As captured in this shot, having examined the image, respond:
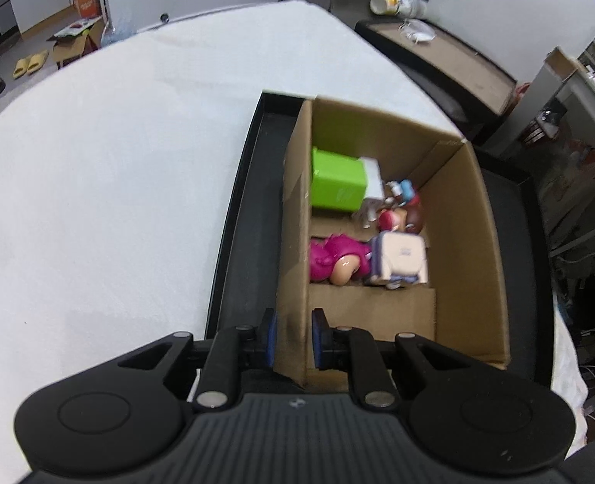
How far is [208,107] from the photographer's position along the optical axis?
0.299m

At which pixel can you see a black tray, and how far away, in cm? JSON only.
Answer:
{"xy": [241, 229], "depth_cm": 24.5}

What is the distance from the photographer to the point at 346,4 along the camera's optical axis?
516 millimetres

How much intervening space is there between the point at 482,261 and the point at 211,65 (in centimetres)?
39.8

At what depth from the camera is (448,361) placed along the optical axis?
7.4 centimetres

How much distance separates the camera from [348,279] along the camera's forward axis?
0.717ft

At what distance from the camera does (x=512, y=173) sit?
0.325 m

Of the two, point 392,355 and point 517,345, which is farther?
point 517,345

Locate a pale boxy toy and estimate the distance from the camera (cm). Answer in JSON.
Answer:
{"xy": [401, 259], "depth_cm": 21.0}

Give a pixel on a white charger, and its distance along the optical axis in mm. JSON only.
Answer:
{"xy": [372, 178], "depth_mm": 238}

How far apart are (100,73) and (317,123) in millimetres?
372

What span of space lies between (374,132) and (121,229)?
23.9 cm

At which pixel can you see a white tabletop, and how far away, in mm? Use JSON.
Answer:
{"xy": [106, 183], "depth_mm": 243}

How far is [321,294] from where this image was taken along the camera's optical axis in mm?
224

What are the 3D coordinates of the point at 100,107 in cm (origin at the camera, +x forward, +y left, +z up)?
(28.0, 25.9, 17.9)

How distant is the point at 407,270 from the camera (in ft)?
0.685

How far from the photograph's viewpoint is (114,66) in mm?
313

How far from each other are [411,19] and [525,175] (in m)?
0.520

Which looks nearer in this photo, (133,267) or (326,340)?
(326,340)

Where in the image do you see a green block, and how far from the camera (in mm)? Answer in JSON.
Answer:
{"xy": [336, 183], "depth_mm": 216}

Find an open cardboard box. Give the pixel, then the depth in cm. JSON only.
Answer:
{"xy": [465, 240], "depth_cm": 20.7}

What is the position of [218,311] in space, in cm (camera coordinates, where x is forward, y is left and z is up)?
(21.4, 6.1, -5.4)

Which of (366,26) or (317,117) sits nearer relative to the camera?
(317,117)
